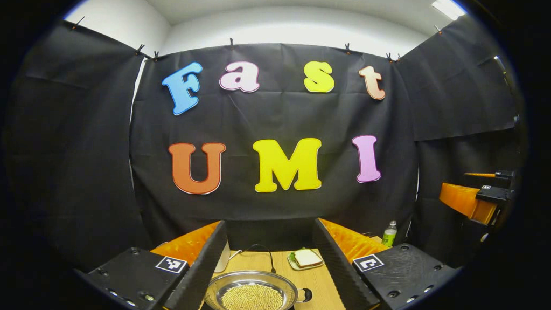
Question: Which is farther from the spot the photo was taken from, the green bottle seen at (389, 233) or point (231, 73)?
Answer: Point (231, 73)

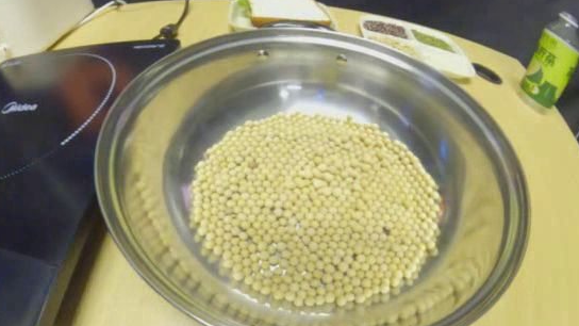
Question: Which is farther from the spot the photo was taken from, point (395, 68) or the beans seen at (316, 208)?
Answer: Point (395, 68)

